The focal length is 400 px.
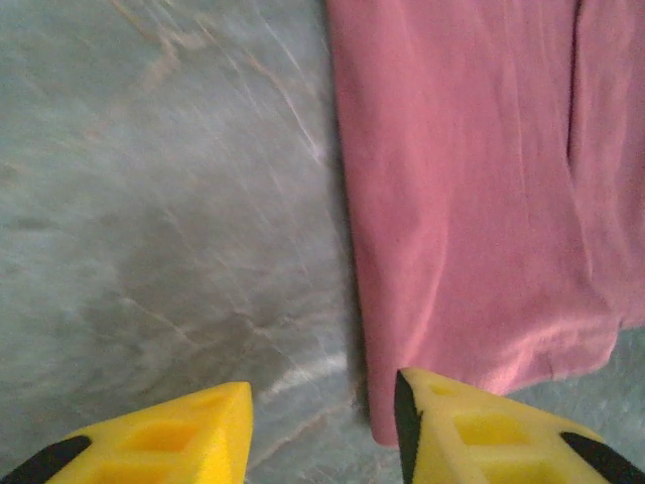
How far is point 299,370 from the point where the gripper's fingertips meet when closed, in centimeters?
3.8

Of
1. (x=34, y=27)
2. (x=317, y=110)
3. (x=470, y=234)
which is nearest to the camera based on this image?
(x=34, y=27)

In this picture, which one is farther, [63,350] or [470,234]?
[470,234]

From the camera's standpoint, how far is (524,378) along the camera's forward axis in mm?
159

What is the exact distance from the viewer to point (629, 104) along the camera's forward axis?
18.5 cm

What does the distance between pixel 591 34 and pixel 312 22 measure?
0.13 m

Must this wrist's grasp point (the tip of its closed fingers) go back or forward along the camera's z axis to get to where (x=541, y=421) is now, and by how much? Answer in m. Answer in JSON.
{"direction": "back", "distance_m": 0.028}

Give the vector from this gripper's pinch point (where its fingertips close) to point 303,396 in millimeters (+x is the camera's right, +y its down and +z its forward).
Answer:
(-6, 16, 37)

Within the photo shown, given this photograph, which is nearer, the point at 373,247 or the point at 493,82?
the point at 373,247

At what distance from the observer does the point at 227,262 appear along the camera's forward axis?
0.12 m

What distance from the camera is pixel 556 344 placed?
16.4cm

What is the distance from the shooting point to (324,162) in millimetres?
132

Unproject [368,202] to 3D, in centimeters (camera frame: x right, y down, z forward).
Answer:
(1.7, -1.4, 13.3)

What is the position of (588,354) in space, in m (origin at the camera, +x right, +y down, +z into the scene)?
(0.116, 0.048, 0.169)

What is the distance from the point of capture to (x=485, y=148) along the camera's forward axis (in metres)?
0.15

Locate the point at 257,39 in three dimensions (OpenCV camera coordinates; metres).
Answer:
(-0.019, -0.063, 0.123)

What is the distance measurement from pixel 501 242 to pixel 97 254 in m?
0.14

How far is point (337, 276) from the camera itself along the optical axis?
0.14 meters

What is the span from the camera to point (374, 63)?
0.13m

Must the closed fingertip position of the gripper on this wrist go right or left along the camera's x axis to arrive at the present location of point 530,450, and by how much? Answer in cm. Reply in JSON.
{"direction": "right", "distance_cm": 3.1}

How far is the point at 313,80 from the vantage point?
13.0 centimetres

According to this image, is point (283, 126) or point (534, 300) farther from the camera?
point (534, 300)

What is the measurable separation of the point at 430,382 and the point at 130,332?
0.268ft

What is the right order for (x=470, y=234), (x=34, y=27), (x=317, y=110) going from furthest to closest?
(x=470, y=234)
(x=317, y=110)
(x=34, y=27)

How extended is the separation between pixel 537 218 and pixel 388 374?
0.09 m

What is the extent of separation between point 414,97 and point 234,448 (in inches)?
4.82

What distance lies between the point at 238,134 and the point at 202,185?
0.063 feet
